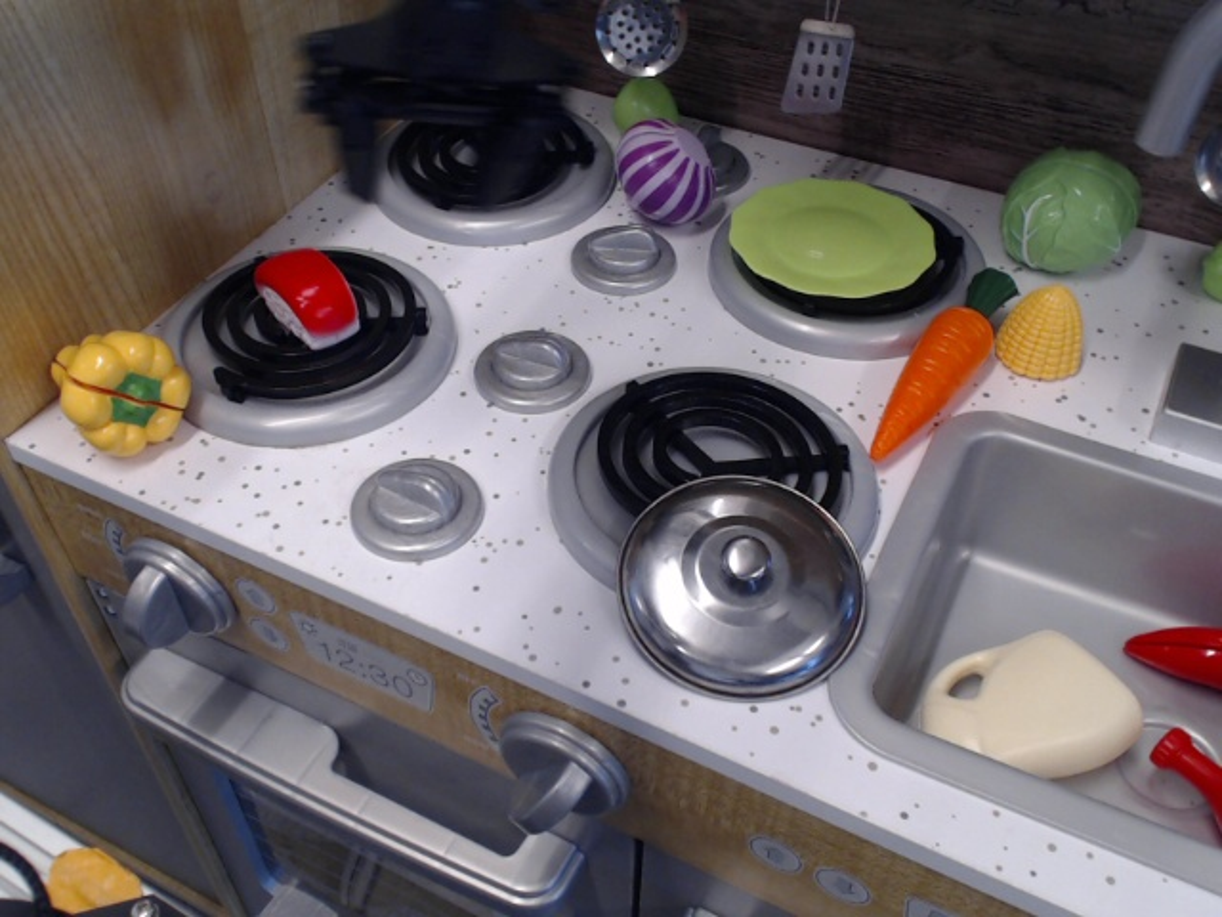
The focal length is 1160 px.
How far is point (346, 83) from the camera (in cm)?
40.5
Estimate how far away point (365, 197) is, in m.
0.448
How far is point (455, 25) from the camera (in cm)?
38.4
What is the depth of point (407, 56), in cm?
40.4
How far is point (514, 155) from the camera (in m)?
0.448
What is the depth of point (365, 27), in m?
0.405
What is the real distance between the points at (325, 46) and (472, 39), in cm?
5.1
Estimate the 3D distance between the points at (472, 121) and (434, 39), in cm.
4.7
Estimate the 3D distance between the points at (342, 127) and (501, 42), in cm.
6.5
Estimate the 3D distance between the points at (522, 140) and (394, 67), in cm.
5.7
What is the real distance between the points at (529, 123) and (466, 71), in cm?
3.6
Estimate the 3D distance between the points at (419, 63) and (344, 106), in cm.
3.0
